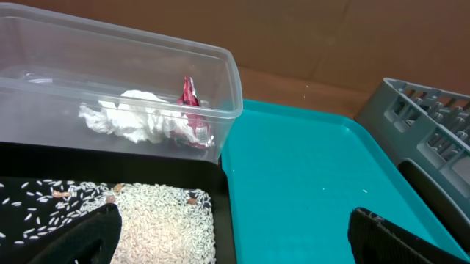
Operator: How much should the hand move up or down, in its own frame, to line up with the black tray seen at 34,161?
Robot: Move the gripper 57mm down.
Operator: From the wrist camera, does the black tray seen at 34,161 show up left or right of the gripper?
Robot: The answer is left.
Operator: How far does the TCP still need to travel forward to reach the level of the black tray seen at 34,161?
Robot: Something like 126mm.
